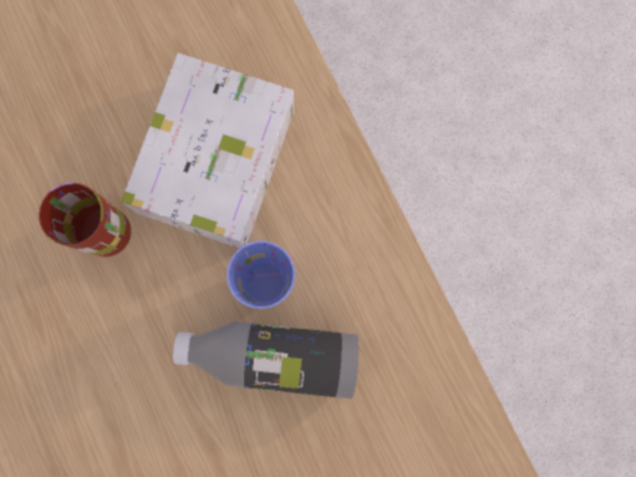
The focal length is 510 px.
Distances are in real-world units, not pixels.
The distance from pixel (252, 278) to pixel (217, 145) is 0.13 m.
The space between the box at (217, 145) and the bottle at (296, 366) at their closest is 0.07 m.
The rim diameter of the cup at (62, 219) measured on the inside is 0.05 m.
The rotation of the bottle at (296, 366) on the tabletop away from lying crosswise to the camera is 5°.
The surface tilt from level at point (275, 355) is 8°.
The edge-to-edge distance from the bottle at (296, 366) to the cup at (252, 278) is 0.02 m.
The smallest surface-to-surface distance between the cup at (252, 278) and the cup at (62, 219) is 0.12 m.
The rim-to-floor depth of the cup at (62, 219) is 0.08 m.
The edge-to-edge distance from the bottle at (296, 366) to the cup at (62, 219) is 0.10 m.
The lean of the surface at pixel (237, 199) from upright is 90°.
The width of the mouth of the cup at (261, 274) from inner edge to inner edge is 0.05 m.
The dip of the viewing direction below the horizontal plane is 80°.
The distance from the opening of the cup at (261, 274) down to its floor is 0.08 m.
